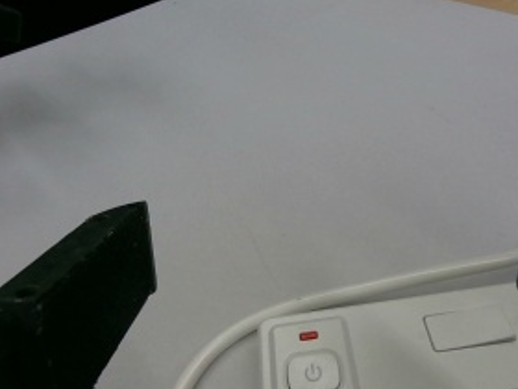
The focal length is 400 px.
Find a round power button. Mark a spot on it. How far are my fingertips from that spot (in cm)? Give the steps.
Where the fingertips would meet: pixel (332, 212), depth ≈ 11.2 cm
Round power button: pixel (311, 375), depth ≈ 13.6 cm
Forward = object depth − fingertip depth = 13.6 − 11.2 = 2.4 cm
Right of the fingertips ≈ -0.5 cm
Down from the fingertips ≈ 5.7 cm
Distance = √(forward² + right² + down²) = √(2.4² + (-0.5)² + 5.7²) = 6.2 cm
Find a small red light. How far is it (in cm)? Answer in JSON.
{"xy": [308, 334], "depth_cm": 14.8}
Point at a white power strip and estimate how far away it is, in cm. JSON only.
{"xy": [426, 356], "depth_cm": 13.9}
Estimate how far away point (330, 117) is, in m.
0.287
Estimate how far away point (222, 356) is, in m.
0.171
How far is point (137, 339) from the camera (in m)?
0.180
